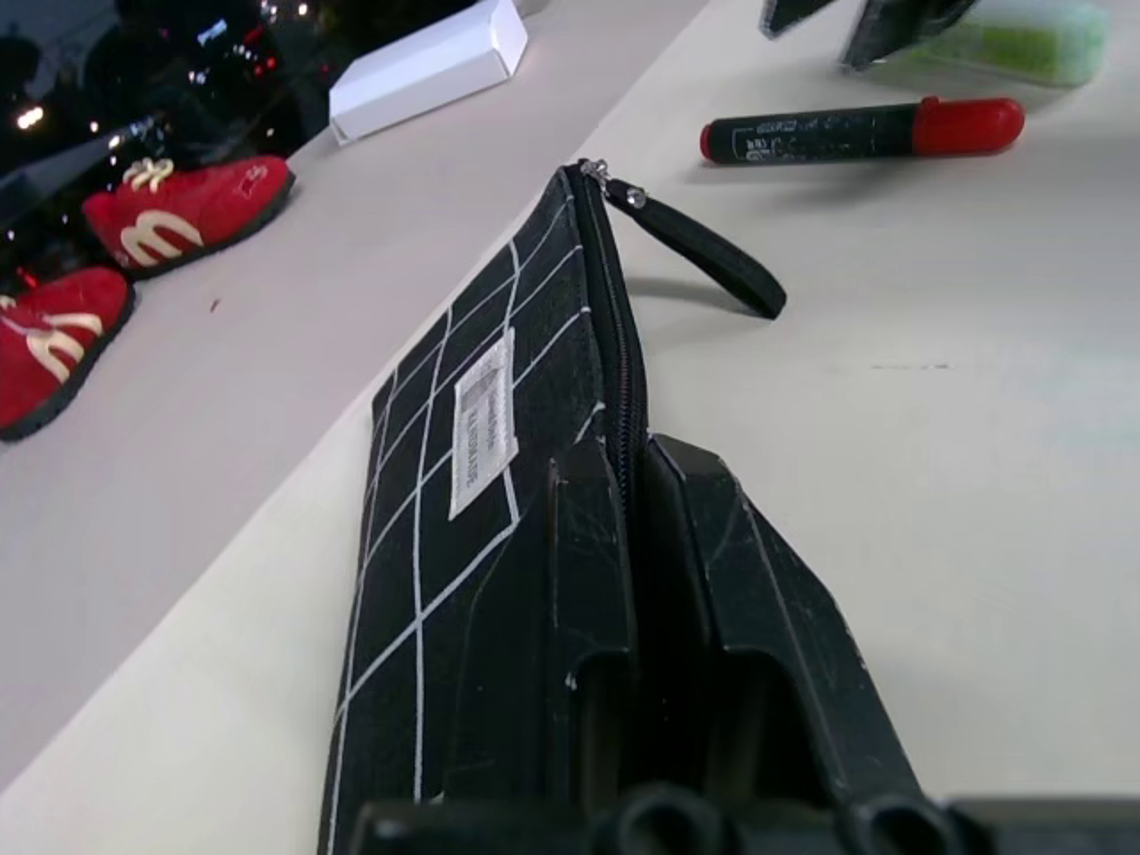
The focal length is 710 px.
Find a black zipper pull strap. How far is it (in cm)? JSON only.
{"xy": [722, 259], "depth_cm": 22.0}
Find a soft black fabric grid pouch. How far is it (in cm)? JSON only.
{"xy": [547, 303], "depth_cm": 17.7}
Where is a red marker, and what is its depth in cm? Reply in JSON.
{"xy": [932, 129], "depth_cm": 24.3}
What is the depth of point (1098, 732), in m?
0.123
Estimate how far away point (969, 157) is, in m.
0.245
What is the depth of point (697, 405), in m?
0.216
